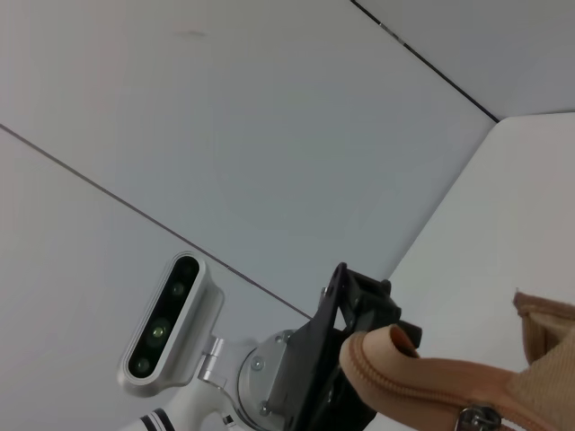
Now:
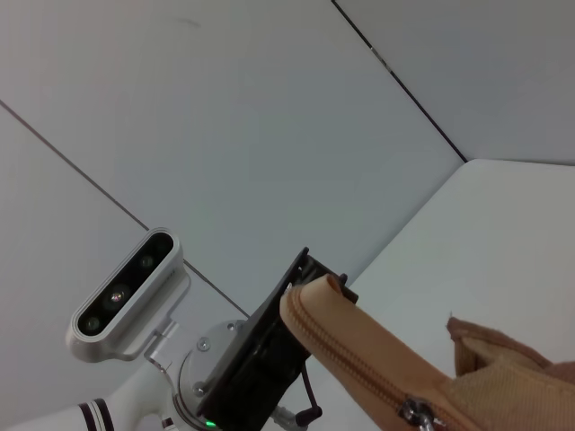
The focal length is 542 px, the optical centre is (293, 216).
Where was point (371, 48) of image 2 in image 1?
[380, 24]
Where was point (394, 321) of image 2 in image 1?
[447, 298]
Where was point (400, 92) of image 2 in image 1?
[418, 64]
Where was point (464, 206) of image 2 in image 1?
[503, 169]
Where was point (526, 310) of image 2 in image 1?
out of view
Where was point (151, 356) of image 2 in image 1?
[204, 377]
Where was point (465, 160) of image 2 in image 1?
[497, 120]
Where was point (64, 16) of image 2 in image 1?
[76, 51]
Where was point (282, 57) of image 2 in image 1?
[292, 51]
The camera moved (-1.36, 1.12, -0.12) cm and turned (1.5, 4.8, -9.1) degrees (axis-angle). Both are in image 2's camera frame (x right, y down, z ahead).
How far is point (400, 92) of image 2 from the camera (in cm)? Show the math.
In image 1: (418, 64)
Lens distortion: small
Without the rotation = (418, 64) rotated by (-1.5, -4.8, 9.1) degrees = (391, 99)
Parallax in x = 391 - 400 = -9 px, too small to triangulate
Depth: about 79.6 cm
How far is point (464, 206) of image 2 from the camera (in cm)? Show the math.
In image 1: (503, 169)
Lens distortion: small
Without the rotation = (503, 169) rotated by (-1.5, -4.8, 9.1) degrees = (456, 214)
Parallax in x = 456 - 464 = -8 px, too small to triangulate
Depth: about 74.2 cm
